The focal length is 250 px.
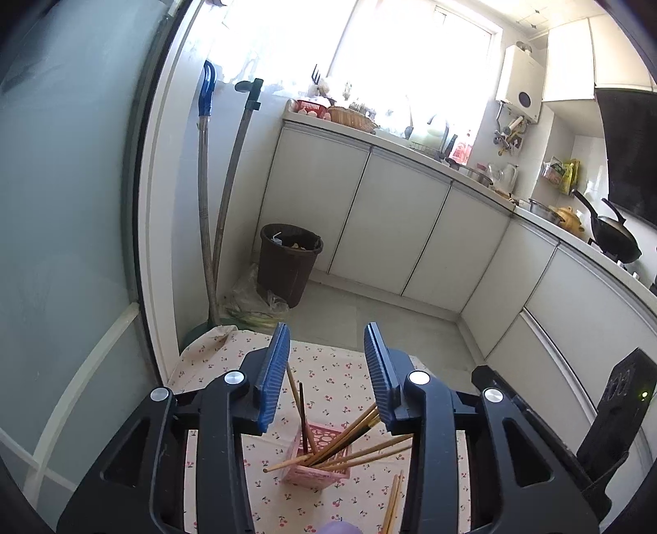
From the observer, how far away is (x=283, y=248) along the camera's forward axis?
911 mm

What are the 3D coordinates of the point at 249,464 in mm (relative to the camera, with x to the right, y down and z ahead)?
(-121, 300, 287)

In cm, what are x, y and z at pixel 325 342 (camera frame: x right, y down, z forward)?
(-1.6, 29.3, 97.3)

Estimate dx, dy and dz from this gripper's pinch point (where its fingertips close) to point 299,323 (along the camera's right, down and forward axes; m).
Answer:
(-0.121, 0.192, 0.891)

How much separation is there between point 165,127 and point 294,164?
902 millimetres

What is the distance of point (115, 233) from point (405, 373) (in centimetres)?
29.4

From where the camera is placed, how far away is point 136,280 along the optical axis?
0.805 ft

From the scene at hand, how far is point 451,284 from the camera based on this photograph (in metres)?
1.250

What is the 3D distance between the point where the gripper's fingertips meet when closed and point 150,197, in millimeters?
248

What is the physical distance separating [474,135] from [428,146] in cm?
43.7

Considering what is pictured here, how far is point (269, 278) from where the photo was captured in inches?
39.03

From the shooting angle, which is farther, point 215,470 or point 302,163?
point 302,163

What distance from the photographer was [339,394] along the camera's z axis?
0.459 metres

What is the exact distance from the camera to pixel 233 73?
0.432 meters

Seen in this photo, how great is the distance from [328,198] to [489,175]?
106.1cm

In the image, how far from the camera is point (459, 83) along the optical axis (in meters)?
1.256

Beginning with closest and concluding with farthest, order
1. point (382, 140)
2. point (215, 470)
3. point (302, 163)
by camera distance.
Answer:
1. point (215, 470)
2. point (382, 140)
3. point (302, 163)

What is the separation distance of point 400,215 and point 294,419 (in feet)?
3.168

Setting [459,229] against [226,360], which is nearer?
[226,360]

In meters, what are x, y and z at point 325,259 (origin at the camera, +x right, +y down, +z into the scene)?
(-0.018, -0.042, 1.246)

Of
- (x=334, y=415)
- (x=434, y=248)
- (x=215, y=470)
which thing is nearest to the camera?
(x=215, y=470)

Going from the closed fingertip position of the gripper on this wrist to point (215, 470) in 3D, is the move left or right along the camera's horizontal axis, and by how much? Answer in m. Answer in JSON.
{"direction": "left", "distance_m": 0.026}

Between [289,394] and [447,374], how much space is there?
2.800ft

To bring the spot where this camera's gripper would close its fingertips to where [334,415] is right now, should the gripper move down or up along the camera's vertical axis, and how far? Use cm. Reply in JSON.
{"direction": "down", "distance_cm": 23.7}

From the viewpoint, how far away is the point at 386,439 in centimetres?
38.6

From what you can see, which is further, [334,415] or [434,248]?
[434,248]

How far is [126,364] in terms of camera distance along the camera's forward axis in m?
0.247
